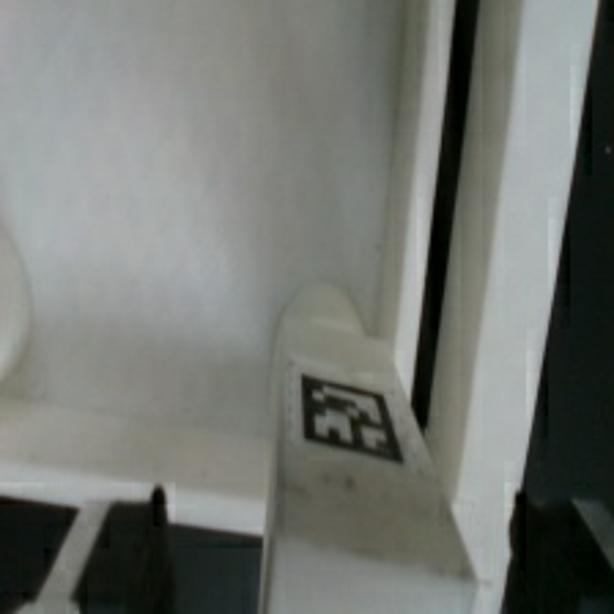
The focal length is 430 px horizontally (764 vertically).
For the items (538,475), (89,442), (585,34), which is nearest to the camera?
(585,34)

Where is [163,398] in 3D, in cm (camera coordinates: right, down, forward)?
(-5.2, 1.9, 15.2)

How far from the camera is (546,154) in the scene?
0.397ft

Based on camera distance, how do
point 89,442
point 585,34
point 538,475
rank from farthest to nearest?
1. point 538,475
2. point 89,442
3. point 585,34

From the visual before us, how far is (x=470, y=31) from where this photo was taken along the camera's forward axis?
0.458ft

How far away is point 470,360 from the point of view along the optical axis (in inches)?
5.32

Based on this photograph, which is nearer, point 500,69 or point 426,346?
point 500,69

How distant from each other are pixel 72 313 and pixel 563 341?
0.565 ft

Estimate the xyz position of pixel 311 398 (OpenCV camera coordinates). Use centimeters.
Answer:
(0.0, 1.2, 9.4)

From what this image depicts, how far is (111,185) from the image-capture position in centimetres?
14.0

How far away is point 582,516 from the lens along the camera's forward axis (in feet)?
0.250

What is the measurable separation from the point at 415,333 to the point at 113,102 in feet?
0.332

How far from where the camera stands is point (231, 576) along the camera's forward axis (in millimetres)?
167

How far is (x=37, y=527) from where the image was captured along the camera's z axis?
16.0 cm

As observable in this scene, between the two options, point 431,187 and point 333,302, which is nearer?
point 431,187

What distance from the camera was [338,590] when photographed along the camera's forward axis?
65 millimetres

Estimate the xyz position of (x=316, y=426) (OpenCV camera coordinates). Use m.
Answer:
(0.001, 0.014, 0.087)

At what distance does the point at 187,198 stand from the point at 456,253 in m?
0.090

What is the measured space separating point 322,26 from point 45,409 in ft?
0.389

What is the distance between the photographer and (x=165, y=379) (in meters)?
0.151

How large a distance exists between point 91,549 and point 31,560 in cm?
11.8

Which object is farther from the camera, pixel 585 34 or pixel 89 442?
pixel 89 442

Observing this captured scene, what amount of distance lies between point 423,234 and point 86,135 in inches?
4.15
